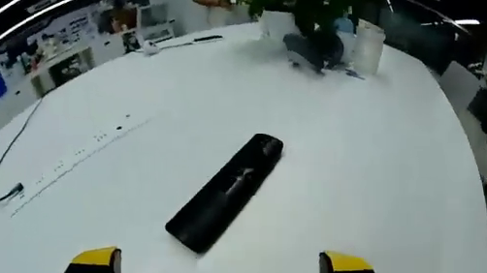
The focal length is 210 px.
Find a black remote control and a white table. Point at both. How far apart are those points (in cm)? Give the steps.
Black remote control: at (227, 192), depth ≈ 18.2 cm
White table: at (369, 192), depth ≈ 17.9 cm
Difference in the image plane ≈ 15.6 cm
Depth difference = 18.2 - 17.9 = 0.3 cm
Straight-line distance = √(difference in the image plane² + depth difference²) = √(15.6² + 0.3²) = 15.6 cm
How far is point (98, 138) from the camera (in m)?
0.28
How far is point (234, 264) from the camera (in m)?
0.14
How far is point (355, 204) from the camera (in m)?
0.17
